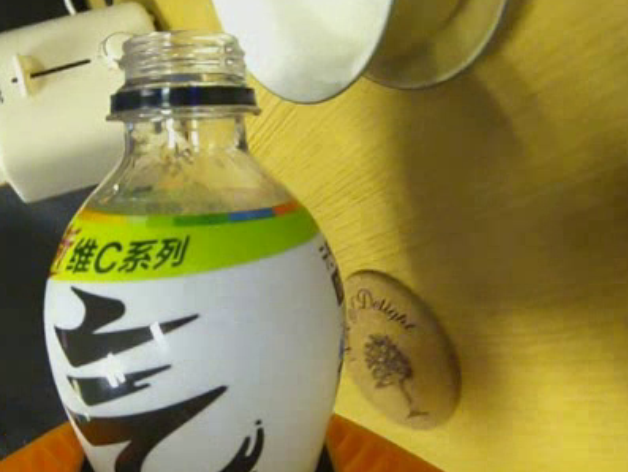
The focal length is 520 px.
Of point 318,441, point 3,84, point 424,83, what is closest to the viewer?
point 318,441

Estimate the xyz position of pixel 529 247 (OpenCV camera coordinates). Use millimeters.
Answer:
(66, 5, 146)

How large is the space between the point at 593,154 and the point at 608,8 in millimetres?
41

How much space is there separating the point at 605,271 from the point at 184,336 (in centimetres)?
11.3

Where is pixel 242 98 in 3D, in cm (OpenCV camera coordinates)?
(-1.3, -3.0, 9.2)

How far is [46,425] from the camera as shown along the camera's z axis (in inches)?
17.38

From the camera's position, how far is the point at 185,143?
0.297ft

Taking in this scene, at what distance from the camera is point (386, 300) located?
21.6 cm

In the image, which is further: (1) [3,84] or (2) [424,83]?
(1) [3,84]

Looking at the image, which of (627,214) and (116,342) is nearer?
(116,342)

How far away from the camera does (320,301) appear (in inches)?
3.49

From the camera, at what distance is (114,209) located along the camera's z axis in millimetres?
81

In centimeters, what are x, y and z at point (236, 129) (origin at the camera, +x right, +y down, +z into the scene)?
(-1.5, -2.4, 9.6)

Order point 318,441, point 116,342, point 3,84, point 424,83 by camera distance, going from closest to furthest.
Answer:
point 116,342 → point 318,441 → point 424,83 → point 3,84

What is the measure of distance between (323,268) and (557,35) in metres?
0.090

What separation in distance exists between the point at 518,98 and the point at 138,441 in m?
0.130

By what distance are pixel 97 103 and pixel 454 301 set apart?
0.770 feet

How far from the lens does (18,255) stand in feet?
1.540

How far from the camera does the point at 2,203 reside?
0.474 meters

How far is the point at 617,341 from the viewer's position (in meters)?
0.125

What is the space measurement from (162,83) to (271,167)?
0.184 m

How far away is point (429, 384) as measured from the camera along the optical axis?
0.687 feet

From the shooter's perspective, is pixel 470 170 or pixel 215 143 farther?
pixel 470 170
